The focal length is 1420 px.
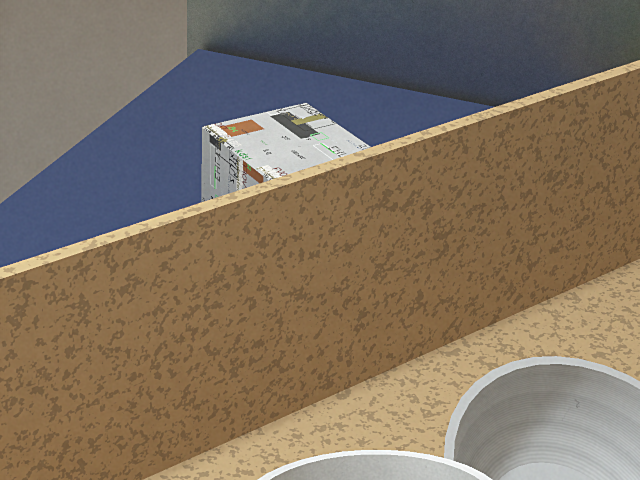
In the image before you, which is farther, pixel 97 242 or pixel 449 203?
pixel 449 203

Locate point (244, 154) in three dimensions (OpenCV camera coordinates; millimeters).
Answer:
(-37, -42, 696)

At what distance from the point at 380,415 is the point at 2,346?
0.190 m

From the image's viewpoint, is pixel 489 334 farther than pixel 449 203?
Yes

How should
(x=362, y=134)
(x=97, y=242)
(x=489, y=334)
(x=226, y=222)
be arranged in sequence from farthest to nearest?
(x=362, y=134) > (x=489, y=334) > (x=226, y=222) > (x=97, y=242)

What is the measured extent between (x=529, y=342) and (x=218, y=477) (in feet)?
0.592

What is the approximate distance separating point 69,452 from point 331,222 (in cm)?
14.2

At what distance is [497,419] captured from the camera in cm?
45.1

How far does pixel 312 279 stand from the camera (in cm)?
60.1

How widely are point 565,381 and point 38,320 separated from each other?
0.628 feet

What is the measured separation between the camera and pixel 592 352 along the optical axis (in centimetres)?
68.1

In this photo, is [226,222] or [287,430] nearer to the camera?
[226,222]

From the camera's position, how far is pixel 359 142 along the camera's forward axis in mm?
713

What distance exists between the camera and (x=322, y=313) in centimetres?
61.4

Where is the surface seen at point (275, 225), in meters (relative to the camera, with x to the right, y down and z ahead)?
(-0.018, -0.006, 0.573)

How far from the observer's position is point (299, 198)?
575mm

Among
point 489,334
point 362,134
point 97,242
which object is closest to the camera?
point 97,242

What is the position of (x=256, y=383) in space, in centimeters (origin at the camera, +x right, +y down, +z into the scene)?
(-2.7, 6.1, 60.6)

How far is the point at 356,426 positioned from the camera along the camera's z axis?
62.3cm

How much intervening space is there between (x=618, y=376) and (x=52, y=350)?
8.16 inches

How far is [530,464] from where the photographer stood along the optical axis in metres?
0.457

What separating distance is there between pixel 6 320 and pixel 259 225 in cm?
11.2

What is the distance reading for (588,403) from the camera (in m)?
0.460
